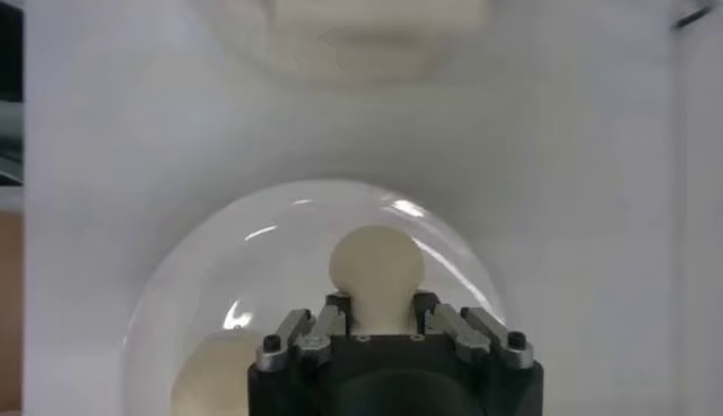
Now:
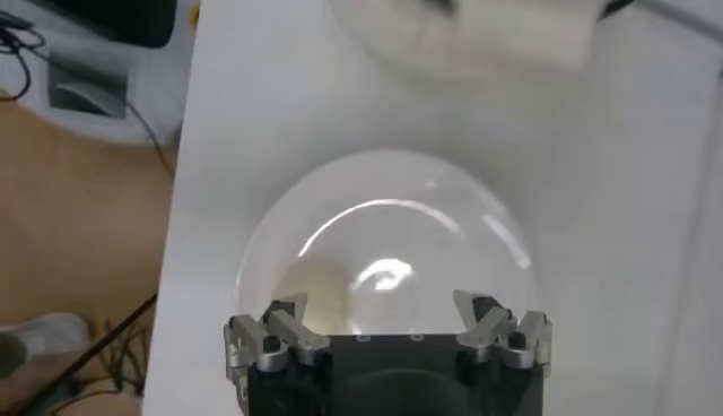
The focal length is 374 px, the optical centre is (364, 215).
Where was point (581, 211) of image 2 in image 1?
[545, 214]
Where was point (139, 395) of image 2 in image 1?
out of view
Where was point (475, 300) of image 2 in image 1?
on the gripper
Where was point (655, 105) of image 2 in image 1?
[607, 75]
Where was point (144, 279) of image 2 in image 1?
hidden
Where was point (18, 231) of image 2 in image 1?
out of view
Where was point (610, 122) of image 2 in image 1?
[559, 103]
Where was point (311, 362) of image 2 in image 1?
on the gripper
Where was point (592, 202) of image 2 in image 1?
[556, 201]
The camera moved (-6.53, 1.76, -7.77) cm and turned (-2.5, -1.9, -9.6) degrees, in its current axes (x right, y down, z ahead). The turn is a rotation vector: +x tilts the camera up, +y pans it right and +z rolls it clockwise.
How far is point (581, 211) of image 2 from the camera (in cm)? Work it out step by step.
In image 1: (545, 214)
Lens distortion: small
Corrected for the turn = (545, 214) rotated by (2.5, 1.9, 9.6) degrees = (559, 229)
Disparity in x = 559 - 581 = -22 px
Pixels from centre = 559 - 364 = 195 px
Depth = (focal length · move right - pixels from centre · move ahead) / disparity = (374 · (-6.53) - 195 · (-7.77)) / (-22) = (-2442.22 - (-1515.15)) / (-22) = -927.07 / (-22) = 42.1 cm
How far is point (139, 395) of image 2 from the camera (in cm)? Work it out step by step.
In image 1: out of view, so can't triangulate
Depth ≈ 110.3 cm
